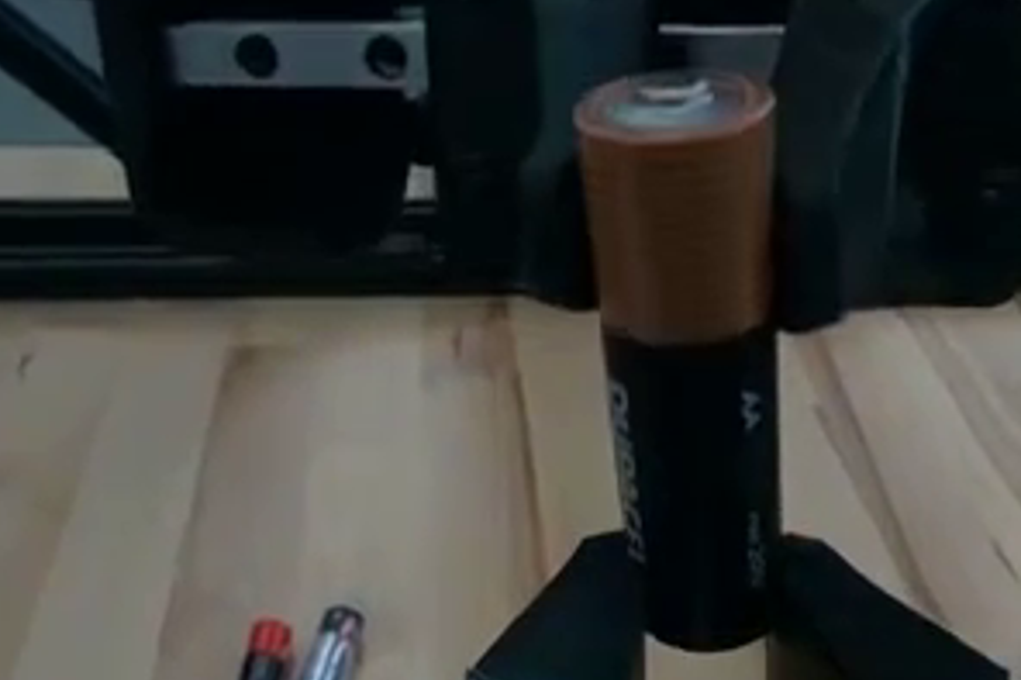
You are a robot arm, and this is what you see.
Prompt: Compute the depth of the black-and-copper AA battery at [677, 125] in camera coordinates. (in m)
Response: 0.085

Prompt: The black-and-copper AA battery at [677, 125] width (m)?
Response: 0.014

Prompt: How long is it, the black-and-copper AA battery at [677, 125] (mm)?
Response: 49

